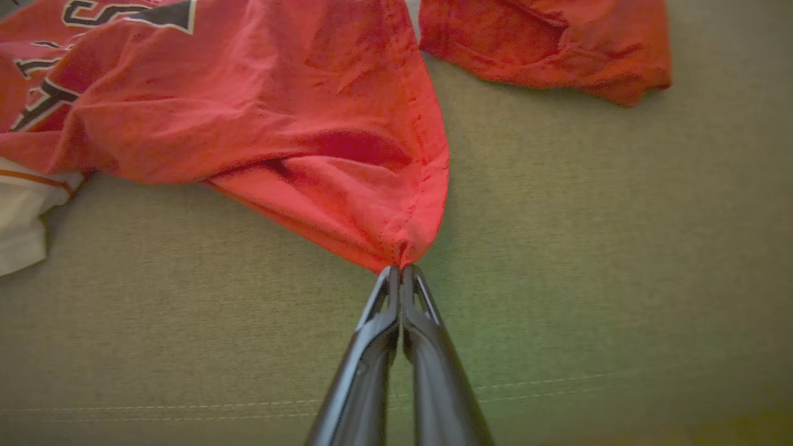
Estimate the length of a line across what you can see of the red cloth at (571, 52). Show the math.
Physical size ≈ 13.4 cm
Opposite edges: (429, 52), (669, 52)
Size in pixels = 669 - 429 = 240 px
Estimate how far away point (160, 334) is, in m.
0.16
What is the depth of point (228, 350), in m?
0.16
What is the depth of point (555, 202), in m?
0.16
